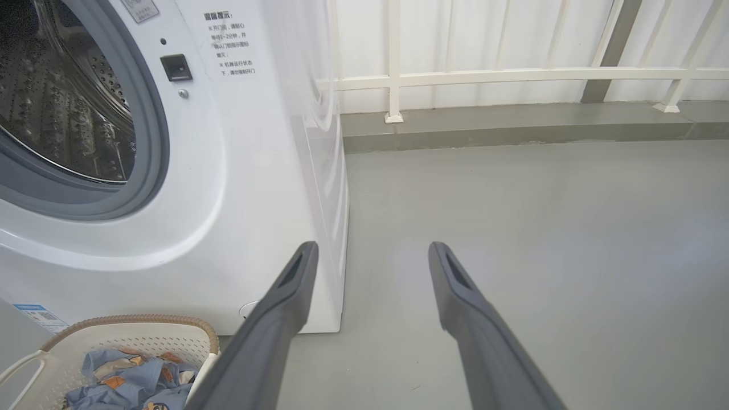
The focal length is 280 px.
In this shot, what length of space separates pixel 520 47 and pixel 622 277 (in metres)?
0.828

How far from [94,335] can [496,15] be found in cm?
129.1

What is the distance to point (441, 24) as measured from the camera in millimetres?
941

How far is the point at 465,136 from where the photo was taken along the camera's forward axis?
3.371 feet

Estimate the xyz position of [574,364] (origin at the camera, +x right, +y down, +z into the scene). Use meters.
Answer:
(0.332, 0.255, 0.428)

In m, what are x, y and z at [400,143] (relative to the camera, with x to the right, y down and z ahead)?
(0.138, -0.212, 1.034)

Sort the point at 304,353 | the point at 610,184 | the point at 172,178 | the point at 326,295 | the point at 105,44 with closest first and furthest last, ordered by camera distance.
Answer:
the point at 105,44 < the point at 172,178 < the point at 326,295 < the point at 304,353 < the point at 610,184

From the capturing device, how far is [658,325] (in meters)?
0.461

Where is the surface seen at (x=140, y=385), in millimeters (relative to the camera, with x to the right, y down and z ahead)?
(-311, 259, 383)

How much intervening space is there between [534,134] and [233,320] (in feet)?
3.597

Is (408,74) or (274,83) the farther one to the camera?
(408,74)

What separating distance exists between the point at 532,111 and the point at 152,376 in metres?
1.342

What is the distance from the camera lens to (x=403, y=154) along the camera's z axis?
103.0 cm

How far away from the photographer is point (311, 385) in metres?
0.436

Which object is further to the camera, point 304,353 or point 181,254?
point 304,353

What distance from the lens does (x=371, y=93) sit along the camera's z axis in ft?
3.565

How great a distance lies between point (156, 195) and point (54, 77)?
0.394 m

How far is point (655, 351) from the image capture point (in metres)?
0.427

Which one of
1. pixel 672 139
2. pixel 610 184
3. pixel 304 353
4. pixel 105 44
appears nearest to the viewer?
pixel 105 44

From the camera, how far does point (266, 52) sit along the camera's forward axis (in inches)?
8.59

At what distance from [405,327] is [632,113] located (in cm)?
121.0

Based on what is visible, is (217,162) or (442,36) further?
(442,36)

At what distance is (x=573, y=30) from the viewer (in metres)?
0.957
